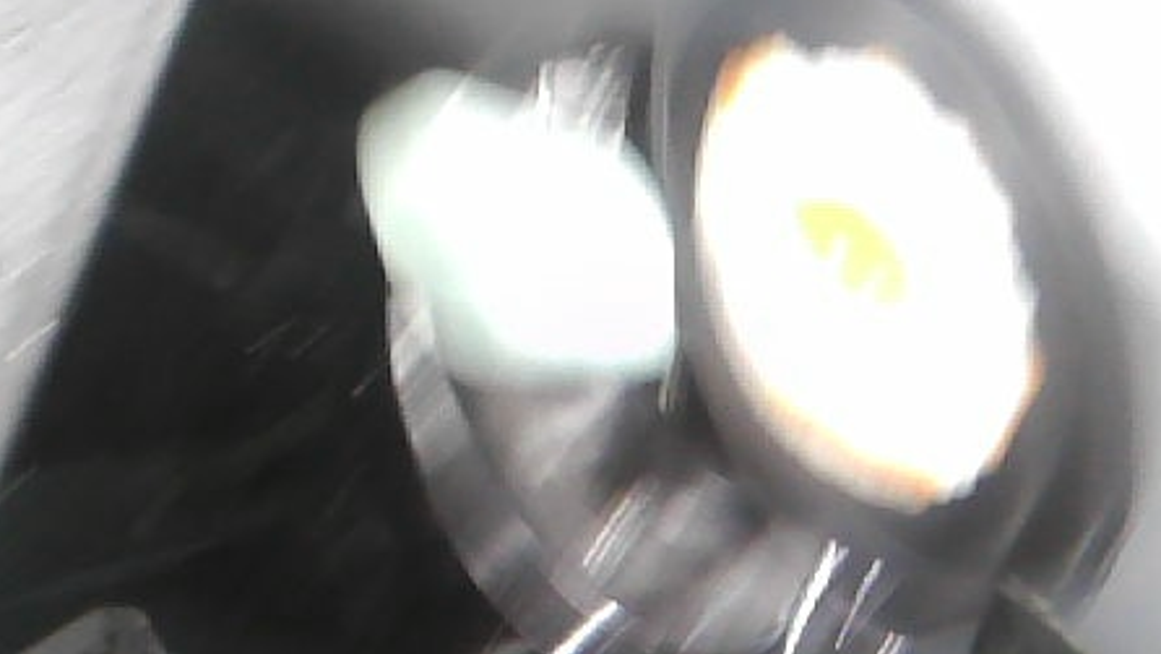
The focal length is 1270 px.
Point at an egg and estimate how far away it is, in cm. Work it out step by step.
Position in the image: (868, 293)
Edges: (790, 41), (936, 504)
Apparent size = √((936 − 790)² + (504 − 41)²) = 485 px
Actual size ≈ 11.3 cm
Distance = focal length × actual size ÷ apparent size = 1270 × 11.3 ÷ 485 = 29.6 cm
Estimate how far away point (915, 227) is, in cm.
31.8
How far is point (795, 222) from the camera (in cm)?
28.5
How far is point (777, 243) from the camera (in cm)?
27.7
